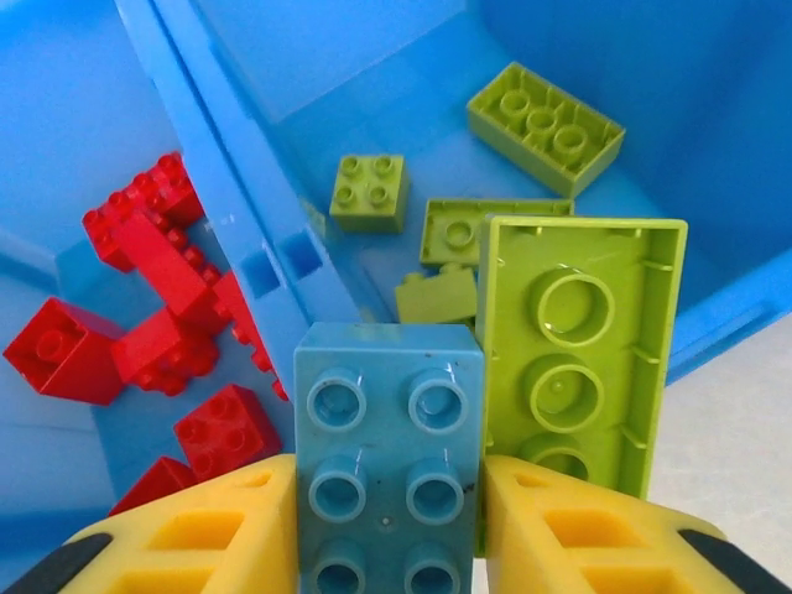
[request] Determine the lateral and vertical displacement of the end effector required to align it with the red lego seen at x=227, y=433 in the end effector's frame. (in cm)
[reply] left: 6.6 and down: 6.3
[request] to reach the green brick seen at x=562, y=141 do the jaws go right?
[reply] yes
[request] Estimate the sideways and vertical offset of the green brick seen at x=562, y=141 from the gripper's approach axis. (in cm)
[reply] right: 7.6 and up: 4.1
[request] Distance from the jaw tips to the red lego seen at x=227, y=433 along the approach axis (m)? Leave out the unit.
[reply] 0.085
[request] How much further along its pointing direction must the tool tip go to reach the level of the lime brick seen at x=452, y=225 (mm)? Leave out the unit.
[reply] 140
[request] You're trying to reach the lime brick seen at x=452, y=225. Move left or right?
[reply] right
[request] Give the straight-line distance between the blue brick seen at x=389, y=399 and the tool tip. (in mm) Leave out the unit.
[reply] 24
